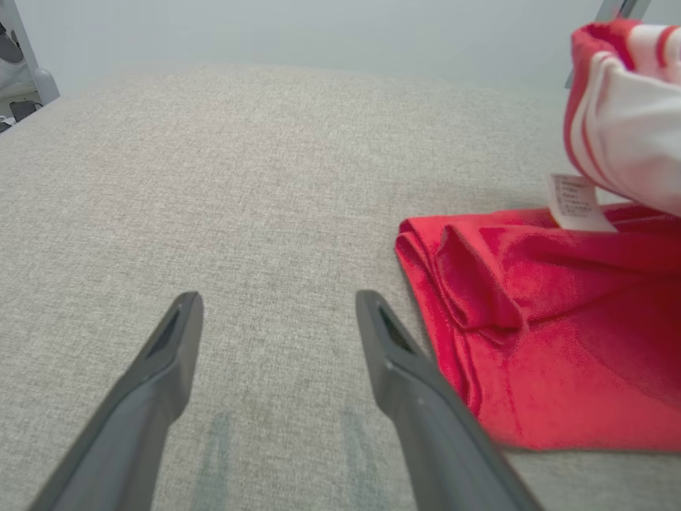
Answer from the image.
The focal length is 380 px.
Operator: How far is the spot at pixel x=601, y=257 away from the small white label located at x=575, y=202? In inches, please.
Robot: 1.0 in
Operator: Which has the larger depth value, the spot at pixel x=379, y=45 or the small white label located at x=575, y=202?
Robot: the spot at pixel x=379, y=45
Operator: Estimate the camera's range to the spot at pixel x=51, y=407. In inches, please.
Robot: 5.0 in
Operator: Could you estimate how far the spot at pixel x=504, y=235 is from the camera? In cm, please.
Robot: 15.6 cm
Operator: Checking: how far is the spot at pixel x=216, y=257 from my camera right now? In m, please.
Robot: 0.183 m
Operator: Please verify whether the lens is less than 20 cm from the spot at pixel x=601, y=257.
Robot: yes
